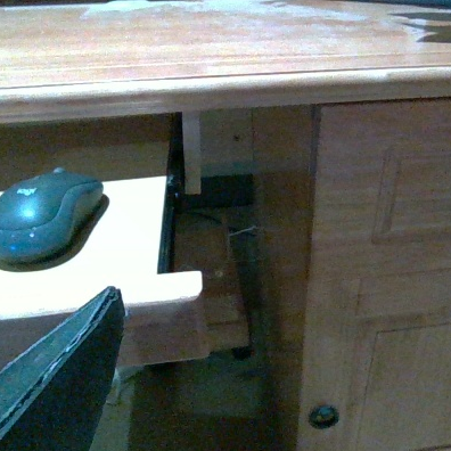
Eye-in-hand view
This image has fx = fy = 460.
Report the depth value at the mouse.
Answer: about 0.271m
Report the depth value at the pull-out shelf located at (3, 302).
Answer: about 0.219m
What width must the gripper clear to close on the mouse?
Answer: about 0.052m
